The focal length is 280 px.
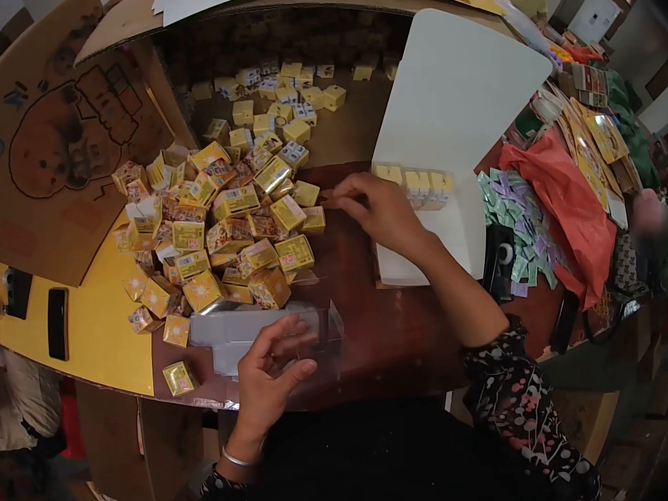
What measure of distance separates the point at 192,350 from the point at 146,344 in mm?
95

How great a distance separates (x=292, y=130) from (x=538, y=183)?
576 mm

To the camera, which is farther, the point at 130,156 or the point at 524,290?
the point at 524,290

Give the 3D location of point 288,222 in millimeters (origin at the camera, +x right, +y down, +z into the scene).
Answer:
(-65, -40, 386)

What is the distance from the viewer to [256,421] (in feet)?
0.874

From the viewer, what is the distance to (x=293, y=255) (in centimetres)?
40.4

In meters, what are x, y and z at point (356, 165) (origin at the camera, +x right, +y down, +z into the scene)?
(0.050, -0.180, 0.569)

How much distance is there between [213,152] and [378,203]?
0.259 m

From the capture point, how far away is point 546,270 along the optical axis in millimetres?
511

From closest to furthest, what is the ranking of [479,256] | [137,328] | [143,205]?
[137,328] → [143,205] → [479,256]

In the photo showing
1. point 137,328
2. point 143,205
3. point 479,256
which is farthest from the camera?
point 479,256

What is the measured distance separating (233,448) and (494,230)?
1.798 ft

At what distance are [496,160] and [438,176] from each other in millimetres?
277

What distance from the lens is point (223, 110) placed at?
54.5cm

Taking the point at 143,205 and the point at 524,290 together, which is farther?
the point at 524,290

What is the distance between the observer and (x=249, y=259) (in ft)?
1.203

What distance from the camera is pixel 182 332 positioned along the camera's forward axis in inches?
15.00

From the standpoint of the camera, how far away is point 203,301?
1.153ft

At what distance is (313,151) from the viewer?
529 millimetres

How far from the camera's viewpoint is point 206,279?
0.359m

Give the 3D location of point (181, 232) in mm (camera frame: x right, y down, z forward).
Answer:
(-202, -24, 328)

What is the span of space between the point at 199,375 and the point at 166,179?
346 millimetres

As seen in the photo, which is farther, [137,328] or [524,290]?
[524,290]
